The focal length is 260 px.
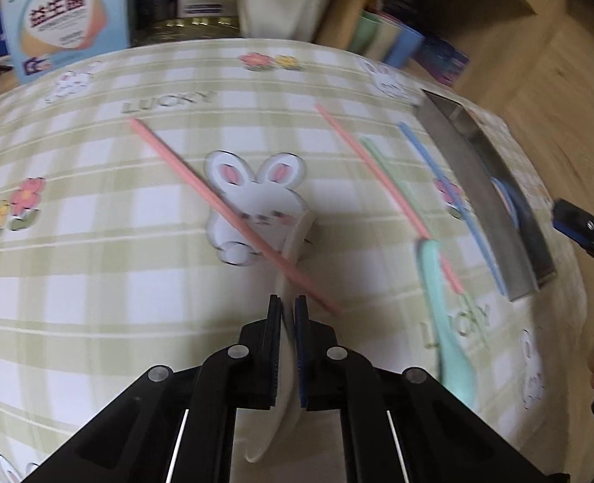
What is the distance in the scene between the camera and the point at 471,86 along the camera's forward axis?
0.461 metres

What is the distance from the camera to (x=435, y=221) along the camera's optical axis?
0.210 m

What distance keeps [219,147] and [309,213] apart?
87mm

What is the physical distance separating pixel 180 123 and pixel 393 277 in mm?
211

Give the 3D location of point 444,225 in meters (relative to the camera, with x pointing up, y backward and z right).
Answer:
(0.014, -0.211, 0.136)

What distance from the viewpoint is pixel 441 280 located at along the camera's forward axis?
0.594ft

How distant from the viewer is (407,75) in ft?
1.219

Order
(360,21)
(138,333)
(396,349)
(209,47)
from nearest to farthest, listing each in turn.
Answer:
(138,333) → (396,349) → (209,47) → (360,21)

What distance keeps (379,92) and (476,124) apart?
152 mm

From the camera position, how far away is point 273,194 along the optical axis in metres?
0.178

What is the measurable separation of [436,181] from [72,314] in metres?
0.328

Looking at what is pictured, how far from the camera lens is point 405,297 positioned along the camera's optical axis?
167 millimetres

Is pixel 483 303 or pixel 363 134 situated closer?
pixel 483 303

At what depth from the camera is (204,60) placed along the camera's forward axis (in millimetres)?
247

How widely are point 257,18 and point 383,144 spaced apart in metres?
0.282

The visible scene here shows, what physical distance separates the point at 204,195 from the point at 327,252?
0.296 feet

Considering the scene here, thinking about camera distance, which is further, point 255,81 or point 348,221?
point 255,81

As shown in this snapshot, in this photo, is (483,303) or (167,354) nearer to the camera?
(167,354)

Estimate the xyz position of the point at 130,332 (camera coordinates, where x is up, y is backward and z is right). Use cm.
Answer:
(-5.1, -11.5, -9.1)

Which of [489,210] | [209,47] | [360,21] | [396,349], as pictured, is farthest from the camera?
[360,21]

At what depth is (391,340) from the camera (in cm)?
15.1

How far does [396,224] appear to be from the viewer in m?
0.195

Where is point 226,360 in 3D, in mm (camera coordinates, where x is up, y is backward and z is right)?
(-37, -73, -21)
